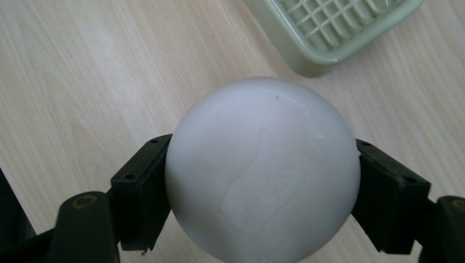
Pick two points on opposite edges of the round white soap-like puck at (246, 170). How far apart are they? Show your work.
Real span: about 6.1 cm
Edge pixels: (166, 170), (359, 170)
Span in the image = 359 - 166 = 193 px
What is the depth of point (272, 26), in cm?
15.3
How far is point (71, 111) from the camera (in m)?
0.18
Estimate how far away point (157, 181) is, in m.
0.08
